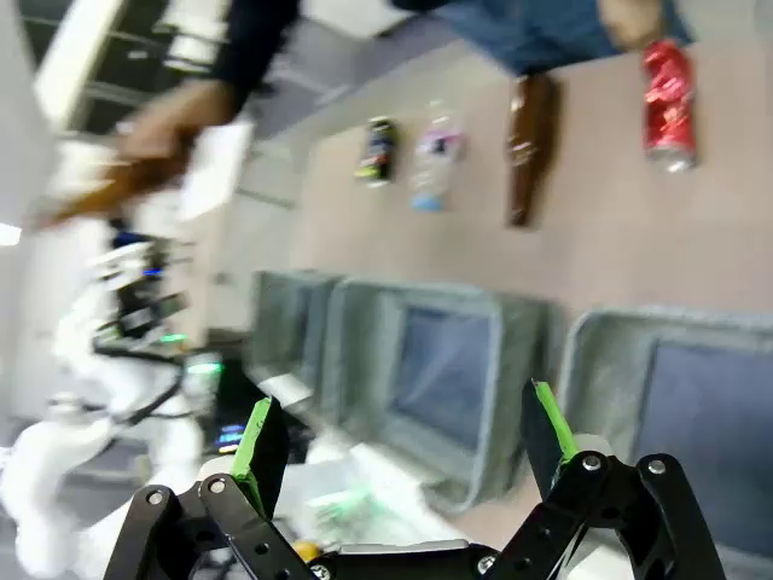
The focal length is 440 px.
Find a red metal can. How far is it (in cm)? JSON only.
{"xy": [669, 135], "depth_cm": 32.2}
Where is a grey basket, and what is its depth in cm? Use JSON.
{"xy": [371, 325], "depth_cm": 64.4}
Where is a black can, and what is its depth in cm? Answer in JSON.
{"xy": [377, 163], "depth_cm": 73.6}
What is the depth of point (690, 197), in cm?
34.3
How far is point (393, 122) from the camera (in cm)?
74.1
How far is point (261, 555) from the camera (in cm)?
8.5
